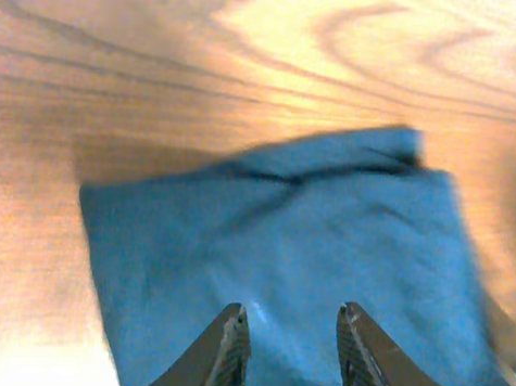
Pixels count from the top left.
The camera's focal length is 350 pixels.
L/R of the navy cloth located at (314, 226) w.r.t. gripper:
Right
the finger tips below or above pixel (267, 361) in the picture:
Above
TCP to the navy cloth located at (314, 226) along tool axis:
14.0 centimeters
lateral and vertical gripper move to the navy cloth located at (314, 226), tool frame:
1.5 centimeters to the right, 5.5 centimeters down
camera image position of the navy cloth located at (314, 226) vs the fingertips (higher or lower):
Higher
